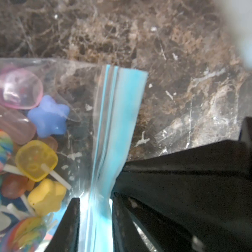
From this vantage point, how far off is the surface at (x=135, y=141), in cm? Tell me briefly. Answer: Around 12.1 cm.
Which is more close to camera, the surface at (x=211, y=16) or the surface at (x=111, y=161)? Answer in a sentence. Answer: The surface at (x=111, y=161) is the nearer one.
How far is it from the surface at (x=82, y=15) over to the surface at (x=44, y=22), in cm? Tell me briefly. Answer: Around 2.3 cm.
